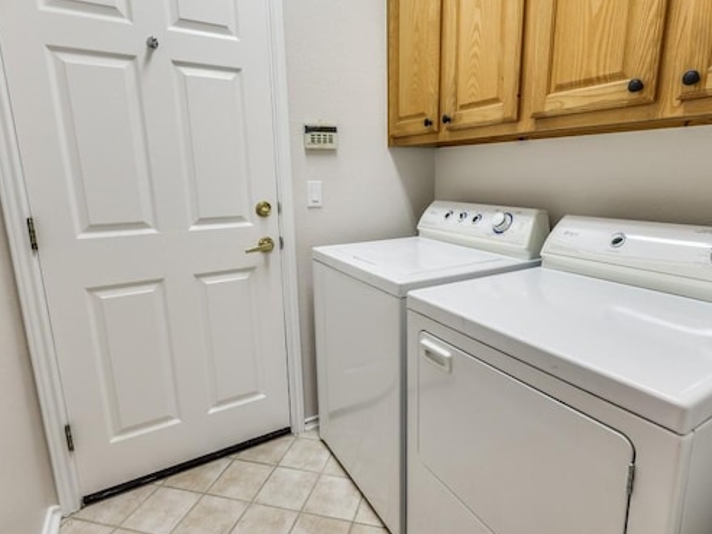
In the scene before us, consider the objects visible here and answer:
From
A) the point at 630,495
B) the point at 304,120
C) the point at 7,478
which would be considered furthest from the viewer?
the point at 304,120

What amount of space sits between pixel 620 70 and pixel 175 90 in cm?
151

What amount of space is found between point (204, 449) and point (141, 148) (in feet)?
4.32

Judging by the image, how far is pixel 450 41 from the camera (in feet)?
5.00

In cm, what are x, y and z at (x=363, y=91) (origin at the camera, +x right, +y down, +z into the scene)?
(5, -83, 191)

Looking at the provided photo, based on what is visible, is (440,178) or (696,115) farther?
(440,178)

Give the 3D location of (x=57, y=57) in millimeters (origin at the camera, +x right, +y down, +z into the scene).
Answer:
(-988, -702, 1429)

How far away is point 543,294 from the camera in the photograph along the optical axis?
1.08 m

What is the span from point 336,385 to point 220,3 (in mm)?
1599

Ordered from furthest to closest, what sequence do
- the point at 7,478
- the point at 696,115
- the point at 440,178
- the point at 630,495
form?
the point at 440,178, the point at 7,478, the point at 696,115, the point at 630,495

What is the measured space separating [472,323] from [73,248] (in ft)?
4.75

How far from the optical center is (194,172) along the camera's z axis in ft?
5.52

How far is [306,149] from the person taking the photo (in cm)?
186

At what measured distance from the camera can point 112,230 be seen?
1.61 m

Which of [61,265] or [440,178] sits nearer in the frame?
[61,265]

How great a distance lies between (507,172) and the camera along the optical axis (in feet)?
5.79

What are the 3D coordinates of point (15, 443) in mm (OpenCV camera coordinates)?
(-1064, 554, 1387)

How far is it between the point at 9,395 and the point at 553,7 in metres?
2.05

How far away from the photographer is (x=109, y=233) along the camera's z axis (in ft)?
5.25

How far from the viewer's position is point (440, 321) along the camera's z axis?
40.6 inches

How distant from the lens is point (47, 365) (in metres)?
1.58

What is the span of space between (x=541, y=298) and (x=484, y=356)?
0.94ft

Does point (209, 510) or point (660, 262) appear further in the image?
point (209, 510)
